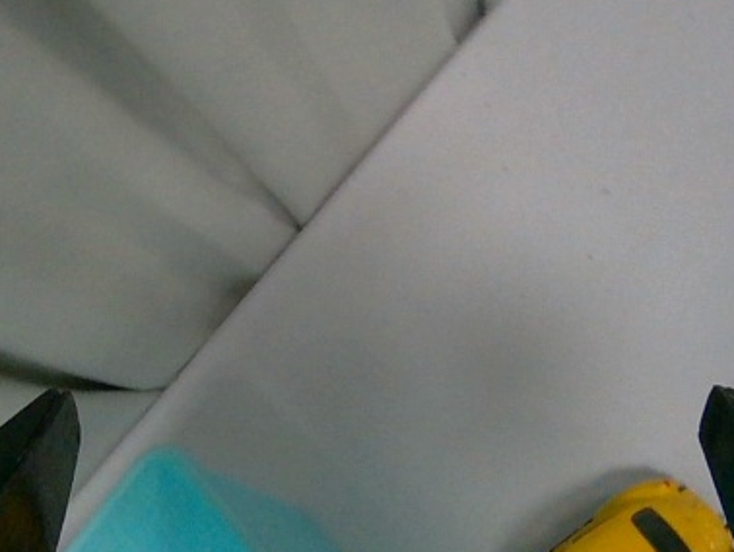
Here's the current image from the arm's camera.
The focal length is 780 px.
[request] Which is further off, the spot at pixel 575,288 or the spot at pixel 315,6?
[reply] the spot at pixel 575,288
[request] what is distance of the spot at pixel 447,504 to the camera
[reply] 33.8 centimetres
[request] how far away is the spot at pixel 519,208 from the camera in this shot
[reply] 37.2 centimetres
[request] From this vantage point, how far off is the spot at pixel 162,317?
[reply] 36.6 centimetres
